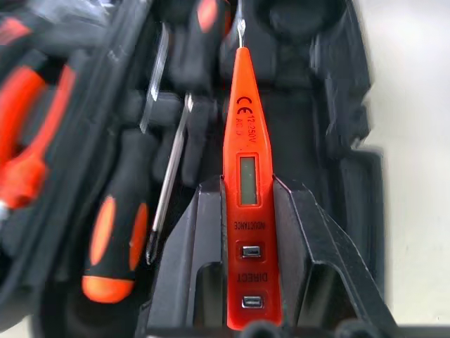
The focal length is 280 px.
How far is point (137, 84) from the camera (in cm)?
17.5
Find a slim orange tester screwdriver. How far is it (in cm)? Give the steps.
Location: (247, 176)
Edges: (223, 174), (272, 173)
Size in the image = √((272 - 223)² + (174 - 173)²) = 49 px
True size ≈ 1.6 cm
Depth = focal length × true size / size in the image = 280 × 1.6 / 49 = 9.1 cm
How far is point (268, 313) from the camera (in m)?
0.083
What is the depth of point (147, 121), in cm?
15.9
